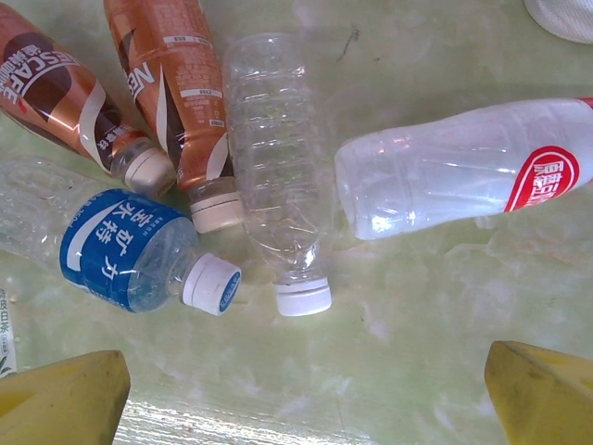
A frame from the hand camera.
Q: If a finger tracing straight across the picture must touch the blue-labelled bottle near <122, 246> before the white red-labelled bottle near <495, 159>, does it start from the left or right?
A: left
Q: Suppose the picture is reflected across a vertical line. Would the white red-labelled bottle near <495, 159> then sit to the left or right of the blue-labelled bottle near <122, 246>?
A: left
Q: Suppose the picture is drawn on a screen starting at its bottom row. Which shows up first, the blue-labelled bottle near <122, 246> or the white red-labelled bottle near <495, 159>?
A: the blue-labelled bottle
